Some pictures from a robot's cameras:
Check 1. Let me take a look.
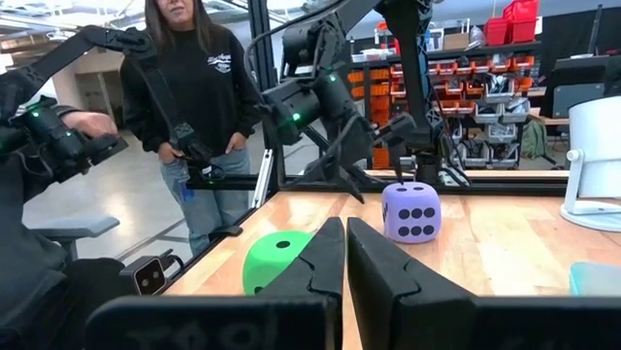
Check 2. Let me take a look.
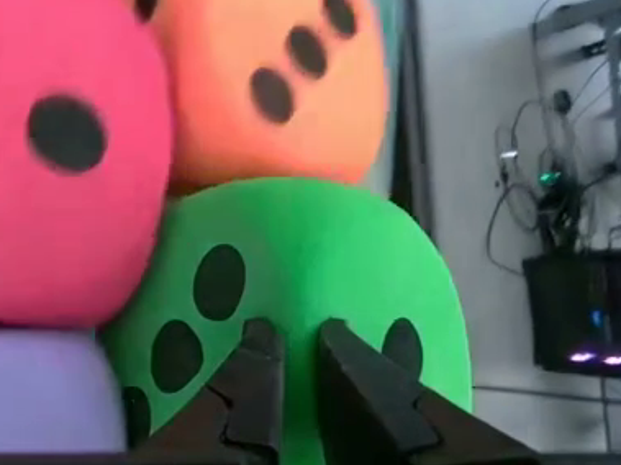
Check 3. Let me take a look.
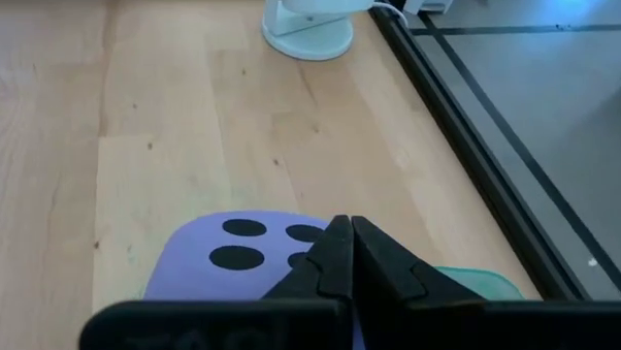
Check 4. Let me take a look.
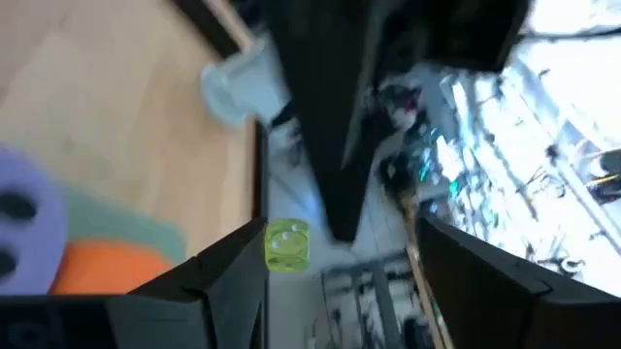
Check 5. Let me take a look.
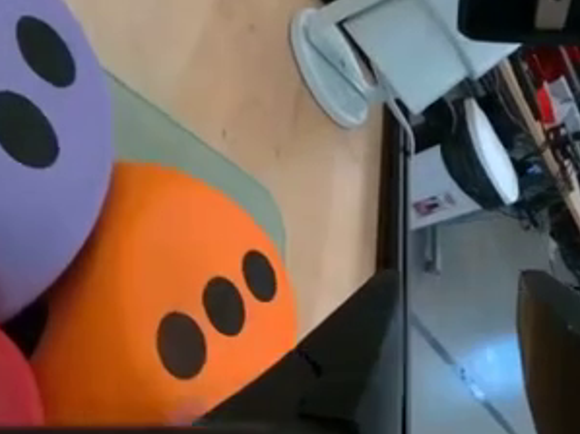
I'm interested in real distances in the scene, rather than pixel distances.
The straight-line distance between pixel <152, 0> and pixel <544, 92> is 101.5 inches.
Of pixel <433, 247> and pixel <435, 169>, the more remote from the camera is pixel <433, 247>.
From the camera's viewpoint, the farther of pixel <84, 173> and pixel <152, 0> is pixel <152, 0>.
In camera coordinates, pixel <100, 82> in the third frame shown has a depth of 10.5 inches.
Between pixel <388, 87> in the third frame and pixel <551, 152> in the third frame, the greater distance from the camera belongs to pixel <551, 152> in the third frame.
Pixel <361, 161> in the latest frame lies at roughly 20.2 inches from the camera.
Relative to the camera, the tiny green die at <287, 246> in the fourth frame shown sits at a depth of 3.7 inches.
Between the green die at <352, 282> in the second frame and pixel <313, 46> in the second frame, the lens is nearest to the green die at <352, 282> in the second frame.
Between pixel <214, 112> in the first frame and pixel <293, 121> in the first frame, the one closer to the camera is pixel <293, 121> in the first frame.
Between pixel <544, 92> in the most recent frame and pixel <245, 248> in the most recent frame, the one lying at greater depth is pixel <544, 92> in the most recent frame.
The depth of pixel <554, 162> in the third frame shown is 48.5 inches.
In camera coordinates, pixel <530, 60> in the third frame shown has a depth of 55.8 inches.
